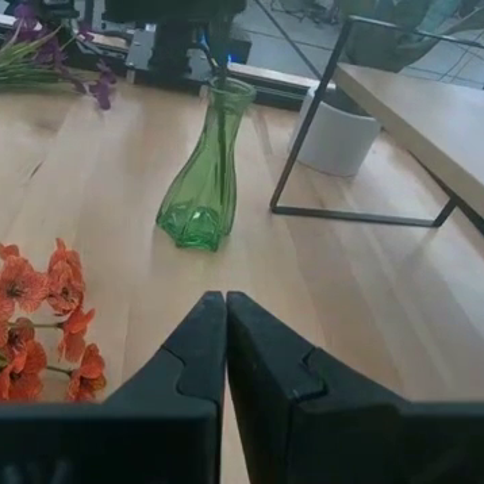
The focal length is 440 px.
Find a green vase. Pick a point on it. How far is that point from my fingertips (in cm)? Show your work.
Where the fingertips would meet: pixel (232, 317), depth ≈ 10.9 cm
Green vase: pixel (198, 204), depth ≈ 35.3 cm
Forward = object depth - fingertip depth = 35.3 - 10.9 = 24.4 cm
Right of the fingertips ≈ -0.4 cm
Down from the fingertips ≈ -4.9 cm
Distance = √(forward² + right² + down²) = √(24.4² + (-0.4)² + (-4.9)²) = 24.9 cm
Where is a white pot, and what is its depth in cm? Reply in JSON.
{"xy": [342, 133], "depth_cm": 49.2}
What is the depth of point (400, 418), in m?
0.038
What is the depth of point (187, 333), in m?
0.081
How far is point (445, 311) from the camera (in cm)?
36.8
